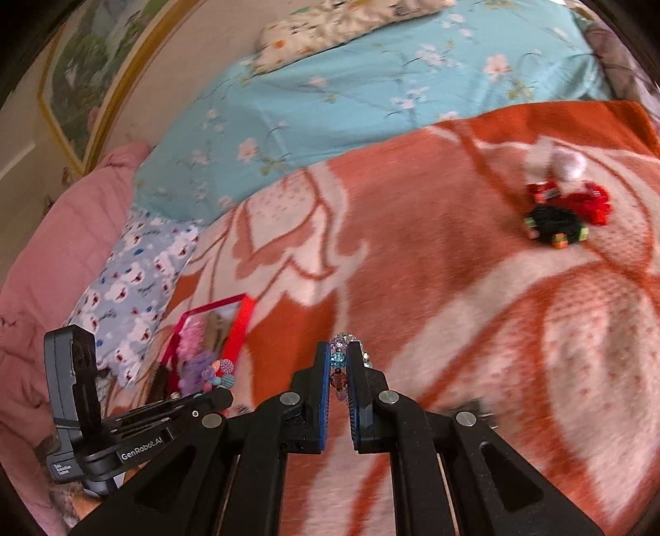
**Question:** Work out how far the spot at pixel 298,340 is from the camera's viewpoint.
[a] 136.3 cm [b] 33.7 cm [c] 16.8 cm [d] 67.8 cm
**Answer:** [b]

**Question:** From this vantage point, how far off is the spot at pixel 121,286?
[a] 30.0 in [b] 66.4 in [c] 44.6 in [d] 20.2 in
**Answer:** [d]

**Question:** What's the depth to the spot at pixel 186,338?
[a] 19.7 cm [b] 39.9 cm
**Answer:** [b]

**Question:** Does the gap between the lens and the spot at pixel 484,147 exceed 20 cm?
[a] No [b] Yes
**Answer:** [b]

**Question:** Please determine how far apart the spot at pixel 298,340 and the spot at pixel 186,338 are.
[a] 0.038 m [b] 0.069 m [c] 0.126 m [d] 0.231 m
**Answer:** [d]

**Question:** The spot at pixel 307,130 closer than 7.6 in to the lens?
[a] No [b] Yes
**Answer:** [a]

